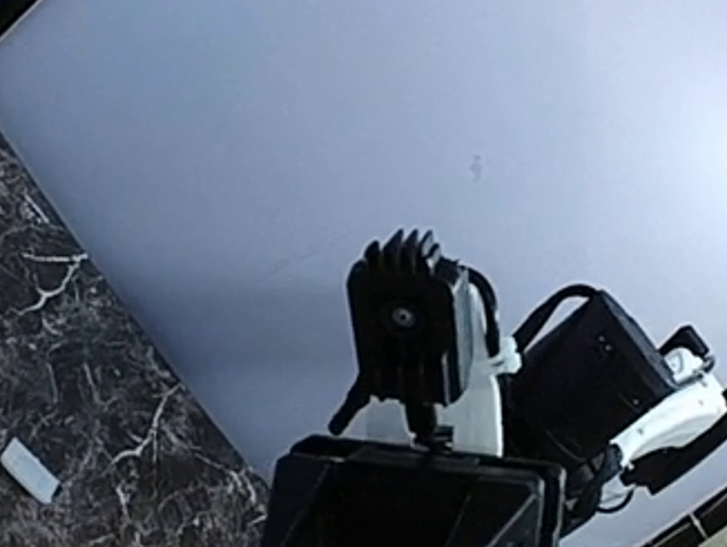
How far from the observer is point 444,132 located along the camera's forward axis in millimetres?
816

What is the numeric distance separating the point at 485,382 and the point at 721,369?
2.181 feet

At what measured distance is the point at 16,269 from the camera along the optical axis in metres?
0.665

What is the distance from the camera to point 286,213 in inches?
33.35

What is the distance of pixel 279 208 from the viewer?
33.35 inches

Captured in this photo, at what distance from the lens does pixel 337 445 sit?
0.283 meters

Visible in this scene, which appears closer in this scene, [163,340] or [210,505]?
[210,505]

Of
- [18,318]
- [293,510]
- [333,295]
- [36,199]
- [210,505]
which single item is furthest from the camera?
[333,295]

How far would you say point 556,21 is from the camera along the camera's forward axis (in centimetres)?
78.2

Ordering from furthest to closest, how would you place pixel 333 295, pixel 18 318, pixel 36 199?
1. pixel 333 295
2. pixel 36 199
3. pixel 18 318

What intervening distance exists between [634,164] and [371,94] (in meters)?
0.299

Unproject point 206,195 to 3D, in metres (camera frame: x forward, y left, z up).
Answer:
(0.854, 0.178, 0.088)

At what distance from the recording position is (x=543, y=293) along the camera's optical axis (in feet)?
2.726

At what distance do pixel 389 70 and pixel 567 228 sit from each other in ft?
0.853

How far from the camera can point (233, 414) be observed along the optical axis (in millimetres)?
886

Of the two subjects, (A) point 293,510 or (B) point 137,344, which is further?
(B) point 137,344

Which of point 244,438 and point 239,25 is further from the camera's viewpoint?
point 244,438

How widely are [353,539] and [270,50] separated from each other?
0.663 m

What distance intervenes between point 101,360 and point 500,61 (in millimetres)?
515

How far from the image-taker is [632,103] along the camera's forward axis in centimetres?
78.7

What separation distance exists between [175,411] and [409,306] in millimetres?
575

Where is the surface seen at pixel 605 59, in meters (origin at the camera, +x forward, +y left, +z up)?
(0.783, -0.266, 0.228)

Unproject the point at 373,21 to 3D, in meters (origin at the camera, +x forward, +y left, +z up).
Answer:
(0.805, -0.013, 0.274)
